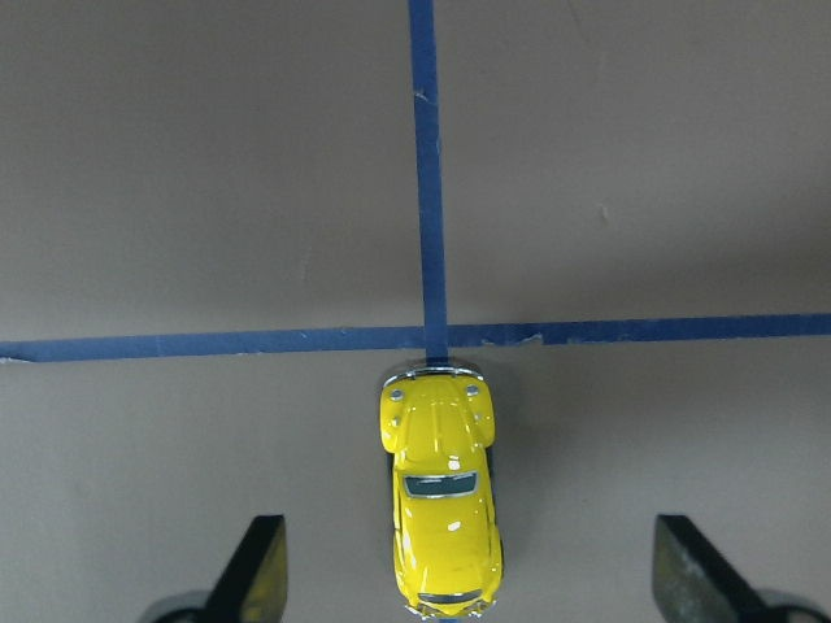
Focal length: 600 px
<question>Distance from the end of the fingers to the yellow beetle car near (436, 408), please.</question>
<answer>3 in away.</answer>
